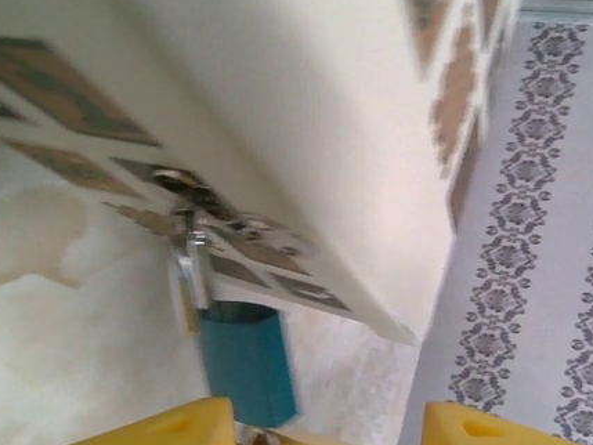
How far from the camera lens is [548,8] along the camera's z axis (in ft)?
2.40

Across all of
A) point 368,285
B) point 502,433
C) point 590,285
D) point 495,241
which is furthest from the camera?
point 495,241

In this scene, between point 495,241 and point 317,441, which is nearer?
point 317,441

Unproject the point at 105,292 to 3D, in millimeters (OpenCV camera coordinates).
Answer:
(-58, 21, 169)

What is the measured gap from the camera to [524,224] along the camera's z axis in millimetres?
708

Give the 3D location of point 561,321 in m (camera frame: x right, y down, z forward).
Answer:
(0.336, 0.125, 0.668)

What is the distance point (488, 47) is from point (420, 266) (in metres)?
0.08

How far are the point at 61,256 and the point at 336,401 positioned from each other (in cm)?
29.1

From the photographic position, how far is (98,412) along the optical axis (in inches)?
6.93

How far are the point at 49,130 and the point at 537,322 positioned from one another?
690mm

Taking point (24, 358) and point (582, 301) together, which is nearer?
point (24, 358)

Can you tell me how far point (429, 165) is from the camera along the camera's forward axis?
14.9cm

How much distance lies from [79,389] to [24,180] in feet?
0.22

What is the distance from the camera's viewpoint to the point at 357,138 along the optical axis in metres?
0.10

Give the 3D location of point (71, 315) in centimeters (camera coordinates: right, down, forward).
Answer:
(-6.5, 2.7, 15.9)

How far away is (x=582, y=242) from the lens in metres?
0.68

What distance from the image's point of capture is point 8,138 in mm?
124

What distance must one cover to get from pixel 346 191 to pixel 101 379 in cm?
11.6

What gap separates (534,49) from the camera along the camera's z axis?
0.74 m

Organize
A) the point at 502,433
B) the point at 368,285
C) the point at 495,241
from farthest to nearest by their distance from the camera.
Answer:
1. the point at 495,241
2. the point at 368,285
3. the point at 502,433

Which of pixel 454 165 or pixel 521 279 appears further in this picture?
pixel 521 279

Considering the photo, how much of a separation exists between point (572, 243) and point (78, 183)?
0.68 metres

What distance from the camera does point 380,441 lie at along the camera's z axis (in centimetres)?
55.9
